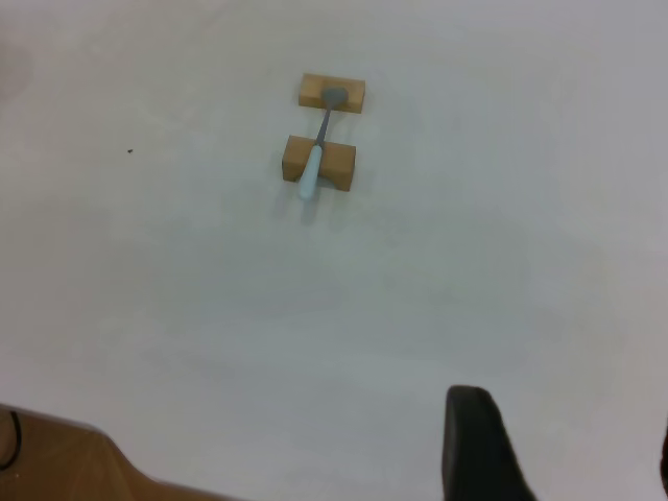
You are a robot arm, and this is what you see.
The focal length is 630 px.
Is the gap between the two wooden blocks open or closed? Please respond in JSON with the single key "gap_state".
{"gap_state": "open"}

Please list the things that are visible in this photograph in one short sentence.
The photograph shows a utensil with a pale blue handle and a grey head, two wooden blocks, a pale tabletop, part of a black gripper and a brown area at the lower left.

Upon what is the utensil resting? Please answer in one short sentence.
The utensil is resting across the two wooden blocks.

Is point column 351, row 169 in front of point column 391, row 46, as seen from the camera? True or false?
true

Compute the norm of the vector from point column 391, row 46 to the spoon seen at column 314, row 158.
188 millimetres

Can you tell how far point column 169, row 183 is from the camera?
558 millimetres

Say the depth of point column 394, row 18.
669 millimetres

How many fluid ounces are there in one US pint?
16 US fluid ounces

